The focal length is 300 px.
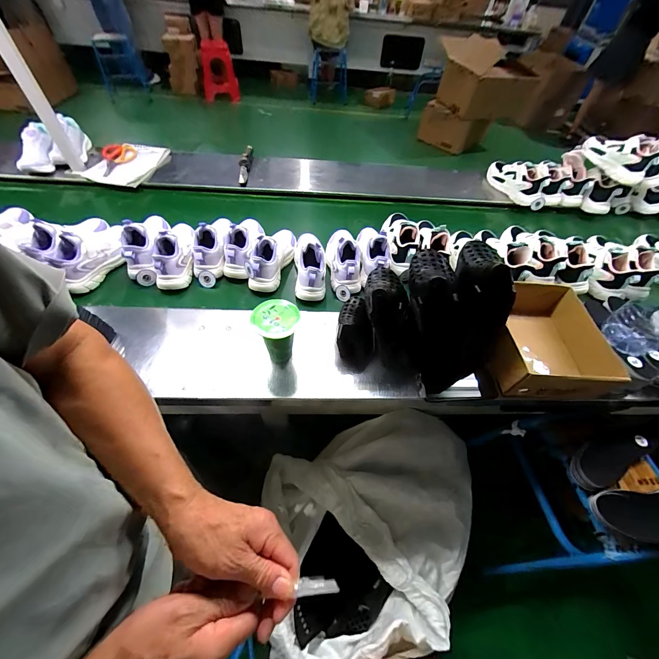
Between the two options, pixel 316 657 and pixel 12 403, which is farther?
pixel 316 657

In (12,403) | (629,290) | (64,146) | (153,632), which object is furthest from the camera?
(64,146)

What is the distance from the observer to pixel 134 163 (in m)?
1.144

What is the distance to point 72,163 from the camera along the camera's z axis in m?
1.044

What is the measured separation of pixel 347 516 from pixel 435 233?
0.870 metres

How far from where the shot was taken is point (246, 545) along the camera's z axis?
27.7cm

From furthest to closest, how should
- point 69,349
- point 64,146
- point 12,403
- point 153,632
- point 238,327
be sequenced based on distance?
1. point 64,146
2. point 238,327
3. point 69,349
4. point 153,632
5. point 12,403

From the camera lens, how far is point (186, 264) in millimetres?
796

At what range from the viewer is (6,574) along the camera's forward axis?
18.7 cm

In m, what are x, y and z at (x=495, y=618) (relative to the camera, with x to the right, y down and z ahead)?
(0.562, 0.974, 1.014)

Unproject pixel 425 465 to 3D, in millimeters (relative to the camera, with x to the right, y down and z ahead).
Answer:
(313, 441, 975)

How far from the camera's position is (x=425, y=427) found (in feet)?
3.295

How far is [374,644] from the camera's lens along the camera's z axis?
0.752 m

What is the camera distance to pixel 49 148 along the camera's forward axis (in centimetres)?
102.8

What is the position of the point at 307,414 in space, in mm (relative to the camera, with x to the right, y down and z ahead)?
(-86, 324, 1157)

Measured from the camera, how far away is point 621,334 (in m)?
0.643

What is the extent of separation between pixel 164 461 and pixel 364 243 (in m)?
0.790

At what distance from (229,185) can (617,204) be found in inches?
56.29

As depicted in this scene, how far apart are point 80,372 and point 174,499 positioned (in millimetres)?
155

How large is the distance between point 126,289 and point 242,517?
765mm

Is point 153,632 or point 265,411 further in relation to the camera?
point 265,411

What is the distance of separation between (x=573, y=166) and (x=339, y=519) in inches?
56.98

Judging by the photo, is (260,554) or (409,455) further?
(409,455)
